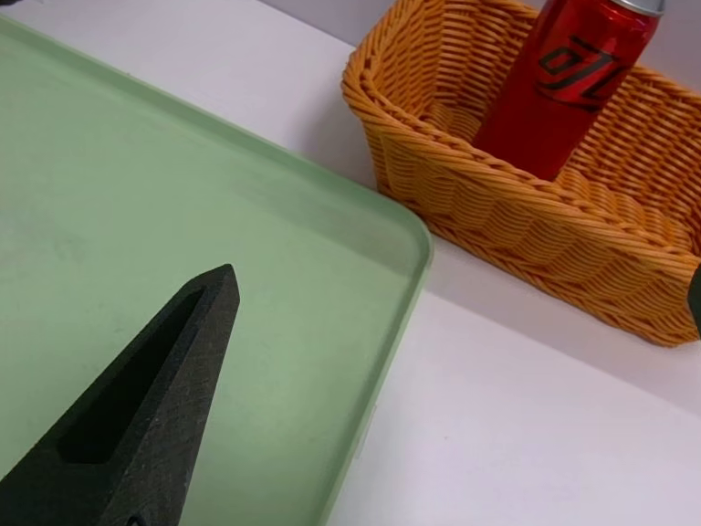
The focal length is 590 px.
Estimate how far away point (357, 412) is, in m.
0.287
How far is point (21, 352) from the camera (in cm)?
25.3
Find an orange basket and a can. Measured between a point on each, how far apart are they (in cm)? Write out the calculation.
Orange basket: at (551, 231), depth ≈ 32.2 cm
Can: at (565, 77), depth ≈ 30.0 cm
Offset across the image ≈ 7.6 cm
Depth offset = 32.2 − 30.0 = 2.2 cm
Straight-line distance = √(offset across the image² + depth offset²) = √(7.6² + 2.2²) = 7.9 cm
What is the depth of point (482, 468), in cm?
29.2
